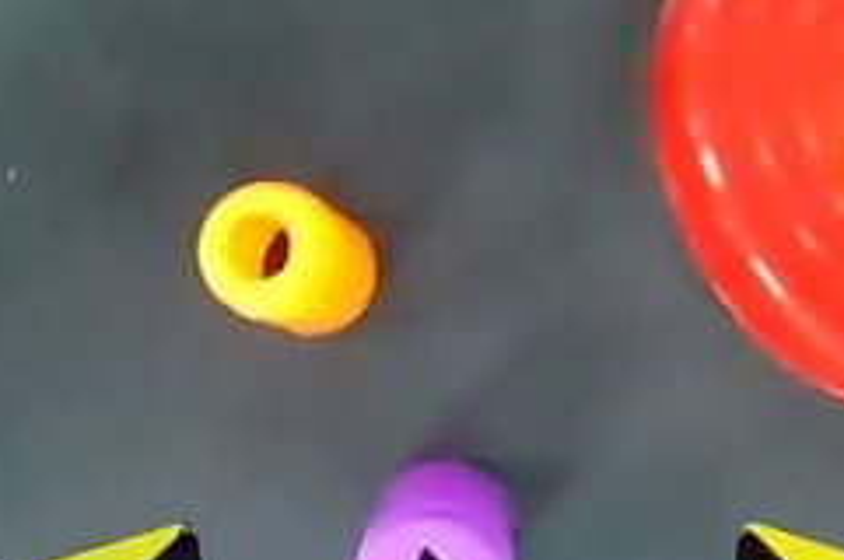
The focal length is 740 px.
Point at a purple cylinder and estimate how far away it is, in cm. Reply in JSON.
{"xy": [439, 540], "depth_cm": 13.6}
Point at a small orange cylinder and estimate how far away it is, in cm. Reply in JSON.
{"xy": [299, 288], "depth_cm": 14.2}
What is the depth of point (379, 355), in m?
0.192
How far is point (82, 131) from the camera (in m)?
0.198
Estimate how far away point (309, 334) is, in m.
0.184
